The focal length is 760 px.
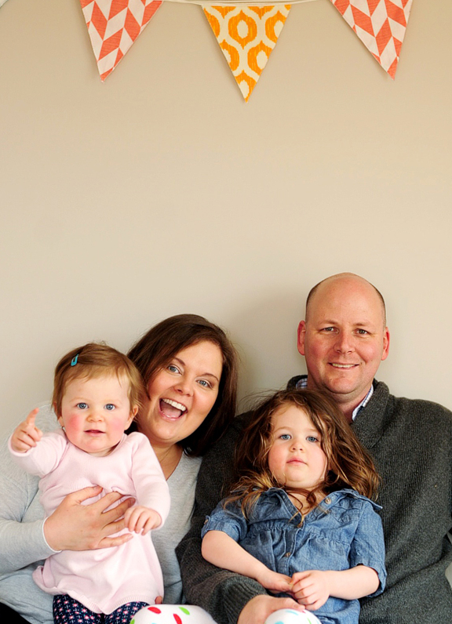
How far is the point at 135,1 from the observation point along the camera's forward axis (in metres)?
2.22

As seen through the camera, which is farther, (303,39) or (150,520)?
(303,39)

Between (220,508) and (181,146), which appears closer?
(220,508)

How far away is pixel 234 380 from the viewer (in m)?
2.01

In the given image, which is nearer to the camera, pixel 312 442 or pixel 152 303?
pixel 312 442

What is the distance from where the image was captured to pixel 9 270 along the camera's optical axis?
2.21 meters

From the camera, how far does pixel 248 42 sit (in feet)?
7.27

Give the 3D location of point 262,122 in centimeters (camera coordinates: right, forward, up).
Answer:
(11, 222, 55)

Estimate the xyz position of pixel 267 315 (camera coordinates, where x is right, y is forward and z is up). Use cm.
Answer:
(12, 222, -1)

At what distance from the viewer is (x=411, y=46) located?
2227 millimetres

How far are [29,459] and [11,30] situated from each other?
4.35 ft

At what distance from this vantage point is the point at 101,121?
2224mm

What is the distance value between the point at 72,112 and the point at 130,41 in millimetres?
267

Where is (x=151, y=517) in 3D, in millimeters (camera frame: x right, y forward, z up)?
(-152, 1538, -422)

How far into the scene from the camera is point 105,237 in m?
2.21

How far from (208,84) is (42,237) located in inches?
26.0

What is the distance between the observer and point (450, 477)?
6.20 ft

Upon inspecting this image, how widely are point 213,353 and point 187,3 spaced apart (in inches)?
41.8

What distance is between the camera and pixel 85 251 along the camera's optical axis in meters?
2.21

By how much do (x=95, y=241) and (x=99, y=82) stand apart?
1.53 feet

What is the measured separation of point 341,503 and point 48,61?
4.94 ft
